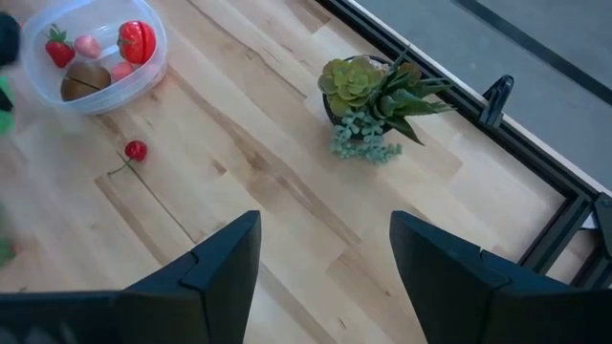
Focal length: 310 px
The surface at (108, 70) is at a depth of 43.4 cm.
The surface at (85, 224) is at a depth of 37.6 cm.
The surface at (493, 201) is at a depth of 38.1 cm.
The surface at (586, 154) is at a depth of 135.4 cm.
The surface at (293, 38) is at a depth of 45.2 cm.
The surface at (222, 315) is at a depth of 6.7 cm.
